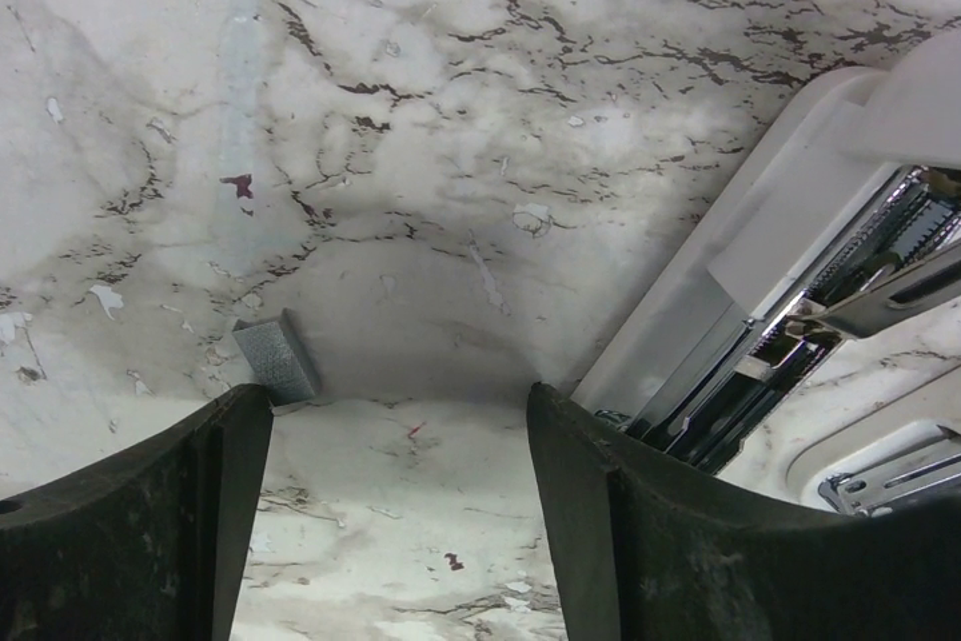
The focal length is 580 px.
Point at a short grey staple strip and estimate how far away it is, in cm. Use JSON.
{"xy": [279, 357], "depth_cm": 14.4}
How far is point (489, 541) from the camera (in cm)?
18.4
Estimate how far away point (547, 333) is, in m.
0.14
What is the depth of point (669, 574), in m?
0.07
